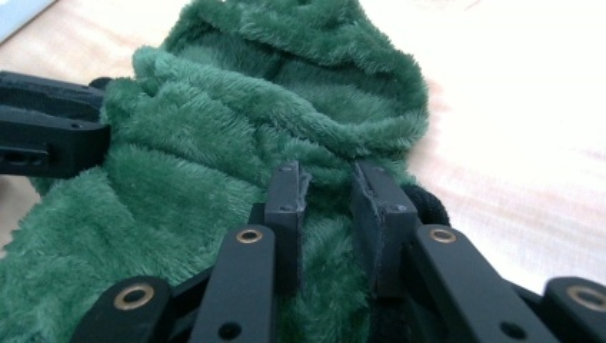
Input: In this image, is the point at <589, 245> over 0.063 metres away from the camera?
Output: Yes.
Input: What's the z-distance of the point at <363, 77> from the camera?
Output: 0.119 metres.
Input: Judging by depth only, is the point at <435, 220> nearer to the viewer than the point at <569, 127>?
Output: Yes.
